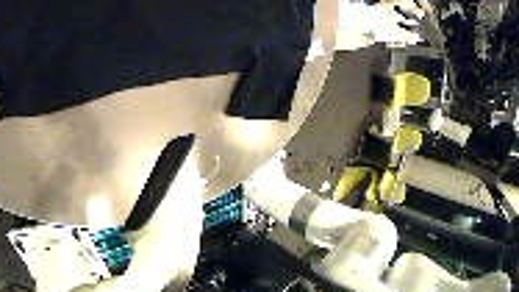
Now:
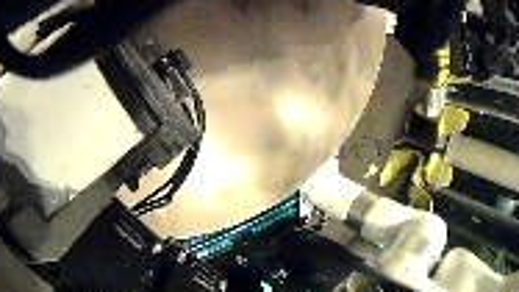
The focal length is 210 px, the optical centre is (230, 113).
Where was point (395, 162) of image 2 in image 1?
[348, 179]
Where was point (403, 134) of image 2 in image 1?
[357, 154]
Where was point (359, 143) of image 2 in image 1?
[311, 161]
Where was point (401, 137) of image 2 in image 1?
[354, 156]
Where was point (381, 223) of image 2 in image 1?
[326, 224]
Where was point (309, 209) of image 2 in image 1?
[253, 214]
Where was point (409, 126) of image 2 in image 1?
[363, 146]
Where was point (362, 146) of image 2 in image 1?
[315, 164]
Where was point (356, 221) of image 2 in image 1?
[300, 223]
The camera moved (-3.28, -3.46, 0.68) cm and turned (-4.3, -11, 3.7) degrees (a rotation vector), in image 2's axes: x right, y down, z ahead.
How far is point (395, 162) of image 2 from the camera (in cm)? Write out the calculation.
Match in image 1: (348, 179)
Lens distortion: too large to triangulate
Depth by eye ≈ 218.1 cm
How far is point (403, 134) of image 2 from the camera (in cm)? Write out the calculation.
Match in image 1: (357, 154)
Lens distortion: too large to triangulate
Depth by eye ≈ 237.2 cm
